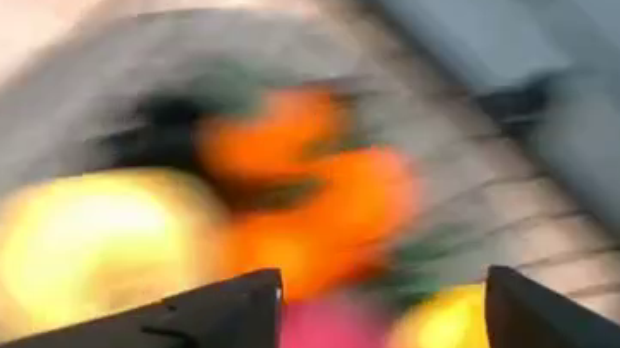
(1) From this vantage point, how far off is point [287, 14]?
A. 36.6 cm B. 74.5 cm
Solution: A.
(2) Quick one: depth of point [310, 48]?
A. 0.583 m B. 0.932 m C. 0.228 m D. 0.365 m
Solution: D.
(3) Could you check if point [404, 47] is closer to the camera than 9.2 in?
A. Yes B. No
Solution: B.
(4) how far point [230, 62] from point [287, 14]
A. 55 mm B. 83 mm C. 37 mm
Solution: A.
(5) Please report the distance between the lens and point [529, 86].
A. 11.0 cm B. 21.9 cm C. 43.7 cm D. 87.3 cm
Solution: C.
